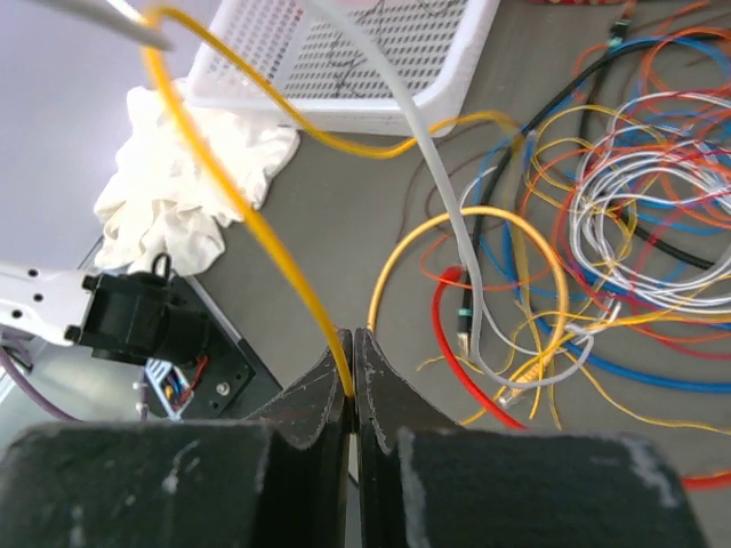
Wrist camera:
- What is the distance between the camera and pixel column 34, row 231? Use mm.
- 632mm
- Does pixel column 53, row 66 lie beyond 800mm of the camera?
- no
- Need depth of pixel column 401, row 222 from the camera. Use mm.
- 452mm
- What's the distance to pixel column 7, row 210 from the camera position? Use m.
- 0.60m
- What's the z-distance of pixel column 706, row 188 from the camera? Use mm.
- 323mm
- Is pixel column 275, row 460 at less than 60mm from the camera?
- yes
